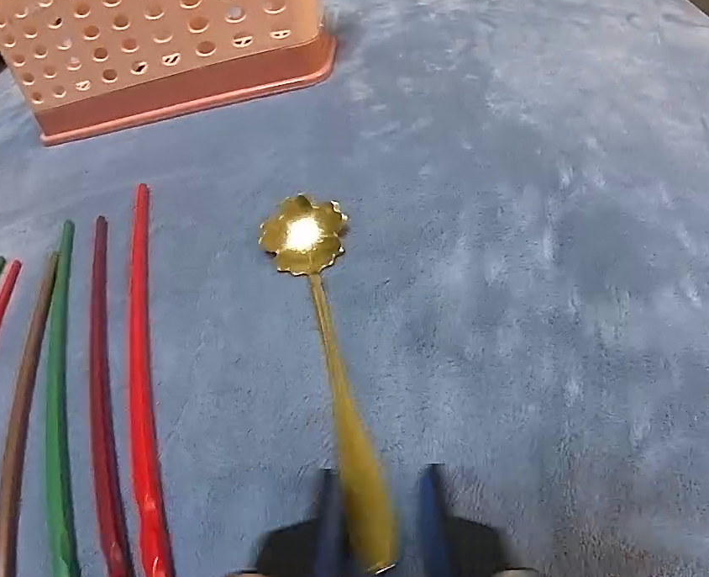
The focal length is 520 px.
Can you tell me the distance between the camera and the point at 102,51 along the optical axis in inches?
9.09

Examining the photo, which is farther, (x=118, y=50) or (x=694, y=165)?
(x=118, y=50)

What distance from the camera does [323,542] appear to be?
89mm

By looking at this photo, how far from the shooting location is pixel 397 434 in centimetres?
12.9

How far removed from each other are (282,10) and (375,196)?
0.378 ft

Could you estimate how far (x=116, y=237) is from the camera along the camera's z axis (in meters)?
0.199

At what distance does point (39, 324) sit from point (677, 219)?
0.790 feet

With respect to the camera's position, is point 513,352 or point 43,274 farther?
point 43,274

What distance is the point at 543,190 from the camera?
180 millimetres

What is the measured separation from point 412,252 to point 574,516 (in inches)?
3.72

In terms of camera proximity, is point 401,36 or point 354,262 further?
point 401,36

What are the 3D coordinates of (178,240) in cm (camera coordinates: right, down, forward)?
(-6.6, -1.9, 19.0)

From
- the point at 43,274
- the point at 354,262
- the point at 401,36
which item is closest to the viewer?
the point at 354,262

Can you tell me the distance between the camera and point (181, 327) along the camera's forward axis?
162 millimetres

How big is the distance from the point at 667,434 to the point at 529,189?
100 mm

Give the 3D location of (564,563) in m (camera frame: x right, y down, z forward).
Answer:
(0.048, 0.062, 0.100)

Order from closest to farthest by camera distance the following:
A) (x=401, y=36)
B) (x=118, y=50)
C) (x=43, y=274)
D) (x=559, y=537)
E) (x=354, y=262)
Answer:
(x=559, y=537)
(x=354, y=262)
(x=43, y=274)
(x=118, y=50)
(x=401, y=36)

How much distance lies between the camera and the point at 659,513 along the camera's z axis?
10.3 centimetres

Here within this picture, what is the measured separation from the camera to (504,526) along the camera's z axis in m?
0.109

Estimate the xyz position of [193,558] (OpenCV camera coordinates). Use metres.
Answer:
(-0.042, 0.066, 0.114)

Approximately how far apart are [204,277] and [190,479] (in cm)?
7.2

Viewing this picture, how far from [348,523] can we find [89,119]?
0.262 metres

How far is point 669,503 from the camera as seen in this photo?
0.104 meters
